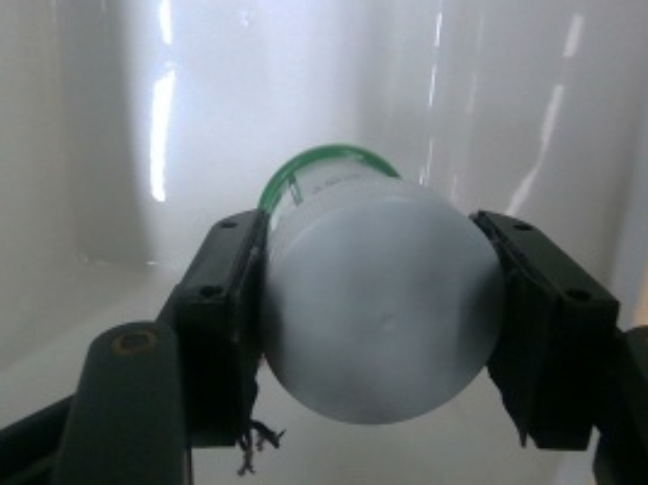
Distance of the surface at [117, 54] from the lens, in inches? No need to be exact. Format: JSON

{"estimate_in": 8}

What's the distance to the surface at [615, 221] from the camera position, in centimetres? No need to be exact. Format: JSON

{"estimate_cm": 24}

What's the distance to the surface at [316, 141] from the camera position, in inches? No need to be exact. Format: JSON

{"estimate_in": 9}

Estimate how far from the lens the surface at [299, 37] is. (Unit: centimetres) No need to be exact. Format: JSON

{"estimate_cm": 21}

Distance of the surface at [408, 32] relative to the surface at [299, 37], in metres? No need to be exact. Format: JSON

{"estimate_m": 0.04}

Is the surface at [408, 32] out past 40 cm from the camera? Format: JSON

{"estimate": false}

